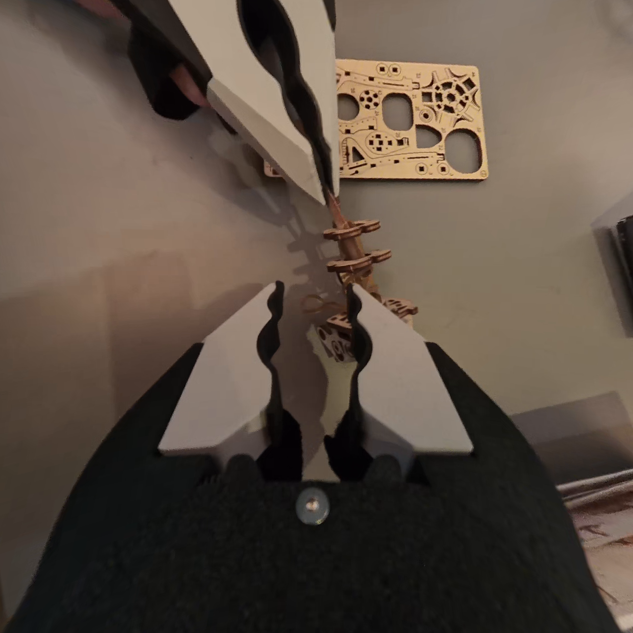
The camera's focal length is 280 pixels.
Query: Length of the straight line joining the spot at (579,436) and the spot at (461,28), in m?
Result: 0.330 metres
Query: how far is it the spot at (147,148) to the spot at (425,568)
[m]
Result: 0.248 metres
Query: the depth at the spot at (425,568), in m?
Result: 0.043 metres
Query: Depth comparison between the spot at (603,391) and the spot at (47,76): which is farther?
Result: the spot at (603,391)
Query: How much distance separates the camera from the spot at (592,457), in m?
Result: 0.209 metres
